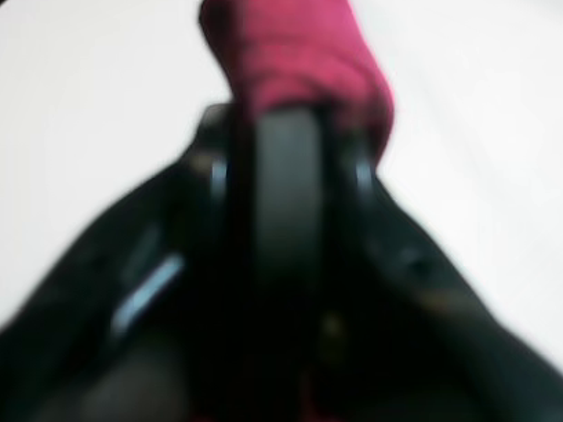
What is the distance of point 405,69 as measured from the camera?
420 millimetres

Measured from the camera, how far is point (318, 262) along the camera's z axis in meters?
0.098

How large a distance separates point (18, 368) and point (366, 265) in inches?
1.57

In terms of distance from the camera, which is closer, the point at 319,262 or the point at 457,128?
the point at 319,262

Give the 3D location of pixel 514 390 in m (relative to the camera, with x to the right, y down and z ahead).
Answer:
(0.020, 0.016, 0.066)

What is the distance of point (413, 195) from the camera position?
1.218ft

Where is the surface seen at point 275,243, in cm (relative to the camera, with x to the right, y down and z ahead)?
(-0.1, 0.4, 9.7)

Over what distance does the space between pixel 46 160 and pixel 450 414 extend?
11.98 inches

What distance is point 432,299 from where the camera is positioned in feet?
0.254

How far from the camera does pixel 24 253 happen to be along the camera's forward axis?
317mm

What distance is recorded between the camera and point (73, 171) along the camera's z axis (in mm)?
344

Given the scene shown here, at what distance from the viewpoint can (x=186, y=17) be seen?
0.412 metres

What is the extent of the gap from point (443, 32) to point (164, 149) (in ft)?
0.615

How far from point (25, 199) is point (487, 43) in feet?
0.909

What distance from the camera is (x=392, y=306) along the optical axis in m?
0.081

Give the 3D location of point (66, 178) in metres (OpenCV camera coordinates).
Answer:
(-0.099, -0.015, 0.341)

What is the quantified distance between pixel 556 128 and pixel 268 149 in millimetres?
350

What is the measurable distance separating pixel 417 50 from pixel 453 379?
0.380m

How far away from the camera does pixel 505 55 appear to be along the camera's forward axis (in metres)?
0.440
